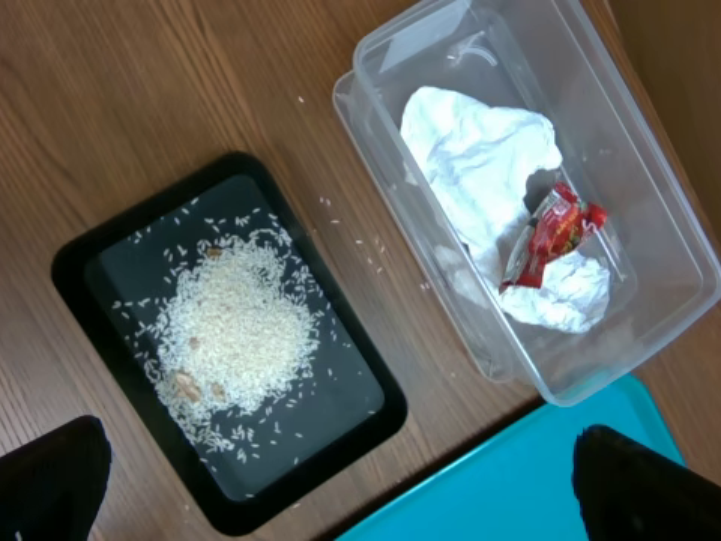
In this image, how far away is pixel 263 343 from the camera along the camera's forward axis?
1.393ft

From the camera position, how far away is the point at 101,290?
0.400m

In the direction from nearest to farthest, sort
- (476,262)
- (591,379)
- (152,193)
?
1. (591,379)
2. (152,193)
3. (476,262)

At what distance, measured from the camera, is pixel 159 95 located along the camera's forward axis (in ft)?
1.362

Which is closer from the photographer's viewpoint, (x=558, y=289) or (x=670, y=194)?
(x=670, y=194)

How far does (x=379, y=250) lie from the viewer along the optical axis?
451mm

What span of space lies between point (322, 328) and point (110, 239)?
0.639ft

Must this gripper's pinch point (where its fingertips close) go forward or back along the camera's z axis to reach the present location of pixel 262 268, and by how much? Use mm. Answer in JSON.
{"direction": "forward", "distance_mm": 331}

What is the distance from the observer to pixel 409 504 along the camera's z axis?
0.448 meters

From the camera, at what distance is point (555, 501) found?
0.479 m

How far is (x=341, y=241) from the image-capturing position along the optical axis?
444mm

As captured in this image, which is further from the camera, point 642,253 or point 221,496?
point 642,253

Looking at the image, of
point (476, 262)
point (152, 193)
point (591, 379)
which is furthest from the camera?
point (476, 262)

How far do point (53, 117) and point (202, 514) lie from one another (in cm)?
35.9

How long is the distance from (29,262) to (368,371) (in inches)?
11.88

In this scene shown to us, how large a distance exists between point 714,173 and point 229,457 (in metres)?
0.546

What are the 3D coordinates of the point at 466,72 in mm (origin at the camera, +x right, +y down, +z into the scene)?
(100, -188, 467)

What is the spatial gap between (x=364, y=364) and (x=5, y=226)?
32.3 cm

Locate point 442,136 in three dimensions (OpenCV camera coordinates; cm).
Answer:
(7.3, -12.0, 43.8)

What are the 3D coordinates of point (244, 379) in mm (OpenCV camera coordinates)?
(-102, 95, 421)

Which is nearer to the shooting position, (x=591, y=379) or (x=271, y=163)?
(x=591, y=379)

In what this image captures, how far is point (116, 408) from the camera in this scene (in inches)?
15.75

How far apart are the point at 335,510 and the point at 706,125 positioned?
1.675 feet

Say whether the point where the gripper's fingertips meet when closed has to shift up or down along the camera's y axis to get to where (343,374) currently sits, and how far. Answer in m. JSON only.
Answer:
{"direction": "down", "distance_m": 0.060}

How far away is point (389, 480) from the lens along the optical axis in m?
0.447

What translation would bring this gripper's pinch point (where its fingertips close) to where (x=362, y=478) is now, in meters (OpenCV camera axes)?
(0.006, 0.155, 0.347)

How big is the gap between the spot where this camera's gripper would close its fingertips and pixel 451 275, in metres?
0.351
